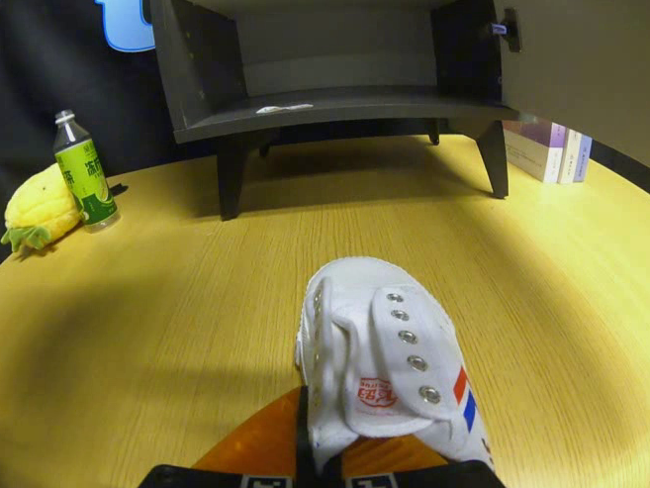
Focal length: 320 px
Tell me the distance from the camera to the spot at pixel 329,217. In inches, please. Measured from the camera, the spot at pixel 329,217 is 13.3 in away.
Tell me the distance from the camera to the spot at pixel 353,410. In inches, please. Measured from the camera, the spot at pixel 353,410 is 4.1 in away.
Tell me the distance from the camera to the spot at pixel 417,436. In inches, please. Measured from the camera, the spot at pixel 417,436 is 3.7 in away.
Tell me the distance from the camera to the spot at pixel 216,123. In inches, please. Measured from the camera, the spot at pixel 216,123 is 11.1 in away.
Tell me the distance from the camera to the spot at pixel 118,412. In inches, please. Measured from the camera, the spot at pixel 118,412 is 6.0 in away.
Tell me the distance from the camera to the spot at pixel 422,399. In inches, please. Measured from the camera, the spot at pixel 422,399 is 4.1 in away.
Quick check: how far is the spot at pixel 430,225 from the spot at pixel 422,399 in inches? The actual distance between the spot at pixel 430,225 and the spot at pixel 422,399 is close to 9.2 in.
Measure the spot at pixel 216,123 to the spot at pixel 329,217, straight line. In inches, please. The spot at pixel 216,123 and the spot at pixel 329,217 sit about 6.3 in from each other.
